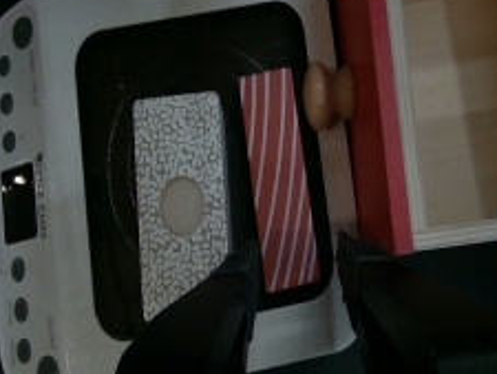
(1) Looking at the picture, what's the actual width of the flat red-and-white striped rectangular strip in cm? Reply in plain English.
Solution: The span of the flat red-and-white striped rectangular strip from edge to edge is 2.5 centimetres.
(2) How far is the white toy stove from me, looking through this camera in cm? Reply in plain English.
Solution: The distance from the camera to the white toy stove is 16.8 centimetres.
(3) depth from camera for the small round tan wooden knob
Give it in cm. Reply in plain English.
Solution: In this image, the depth of the small round tan wooden knob is roughly 15.9 centimetres.
(4) Estimate depth: the red-sided open wooden box. Give it in cm. Reply in plain English.
Solution: The red-sided open wooden box lies at roughly 20.1 centimetres from the camera.
